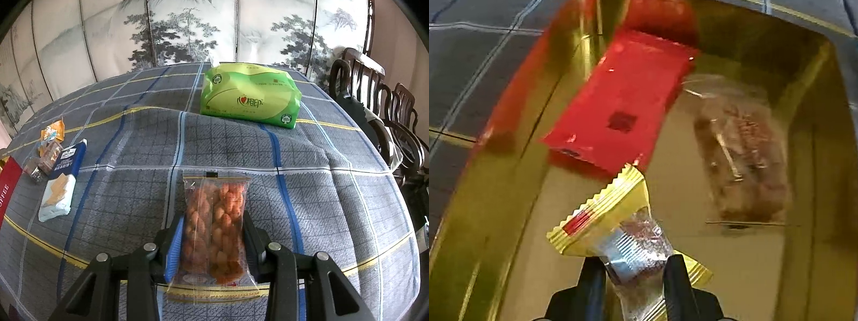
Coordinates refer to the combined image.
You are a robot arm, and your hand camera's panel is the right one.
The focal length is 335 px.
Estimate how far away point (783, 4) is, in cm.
27.4
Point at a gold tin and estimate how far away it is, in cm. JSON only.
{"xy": [506, 159], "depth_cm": 16.7}
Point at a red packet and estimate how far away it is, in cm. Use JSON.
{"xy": [623, 107], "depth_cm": 18.9}
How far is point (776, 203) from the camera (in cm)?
16.3
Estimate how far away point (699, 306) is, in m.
0.085
